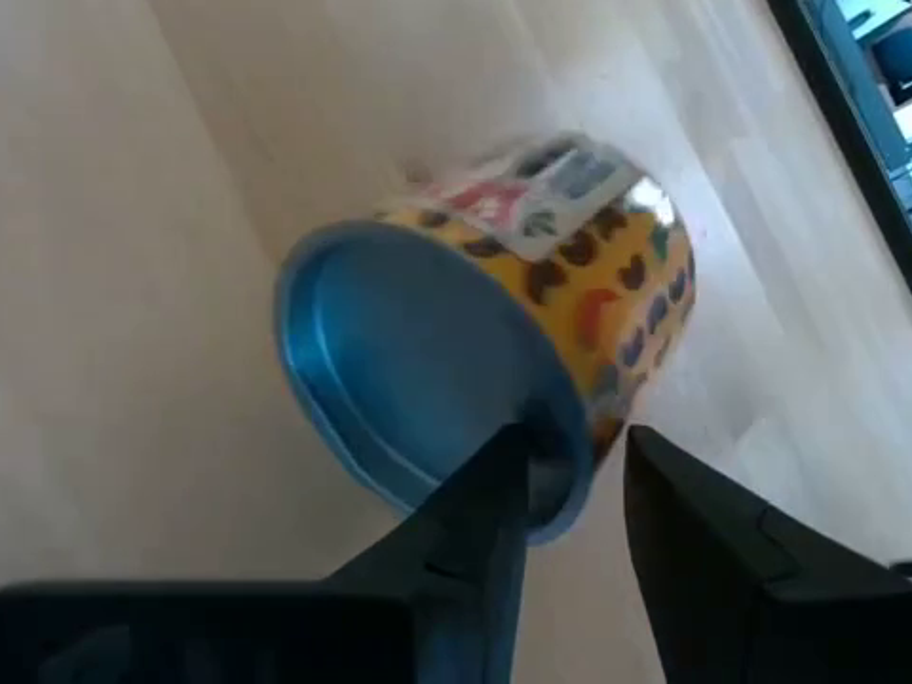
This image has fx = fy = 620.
The fallen can at <485, 325> closer than 0.05 metres to the fingertips?
=> Yes
